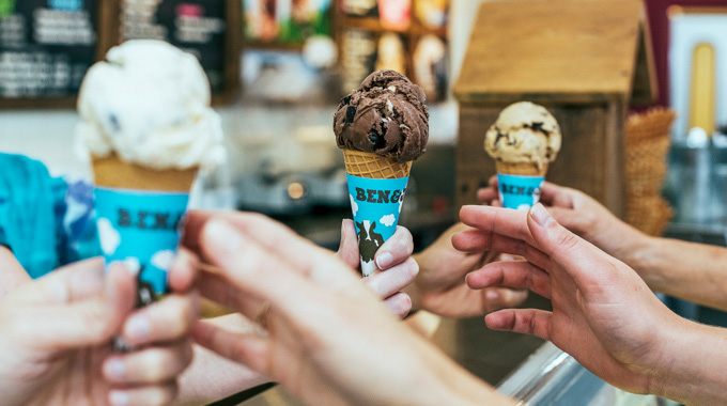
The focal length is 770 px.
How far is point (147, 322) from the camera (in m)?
0.372
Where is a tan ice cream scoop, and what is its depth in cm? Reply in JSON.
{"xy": [524, 137], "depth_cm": 66.7}
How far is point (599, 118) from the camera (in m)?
0.816
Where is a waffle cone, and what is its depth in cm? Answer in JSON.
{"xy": [140, 175], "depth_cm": 40.6}
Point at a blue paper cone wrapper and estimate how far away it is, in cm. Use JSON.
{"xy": [141, 234], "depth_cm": 40.4}
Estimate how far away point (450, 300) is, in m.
0.735
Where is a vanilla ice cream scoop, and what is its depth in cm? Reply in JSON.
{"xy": [150, 108], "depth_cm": 39.3}
